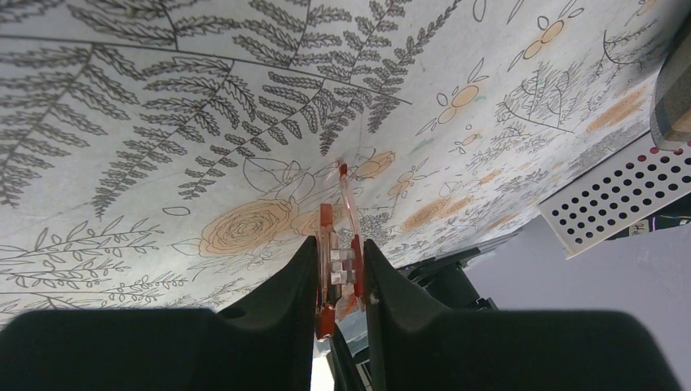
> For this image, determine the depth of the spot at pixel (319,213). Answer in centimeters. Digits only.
15.9
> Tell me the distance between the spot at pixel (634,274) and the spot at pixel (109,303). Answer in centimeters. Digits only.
77.5
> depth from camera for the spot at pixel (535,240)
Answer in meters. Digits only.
0.723
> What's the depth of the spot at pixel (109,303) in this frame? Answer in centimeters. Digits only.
13.4
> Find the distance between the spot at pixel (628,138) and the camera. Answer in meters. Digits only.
0.419
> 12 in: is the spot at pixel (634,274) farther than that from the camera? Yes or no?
yes
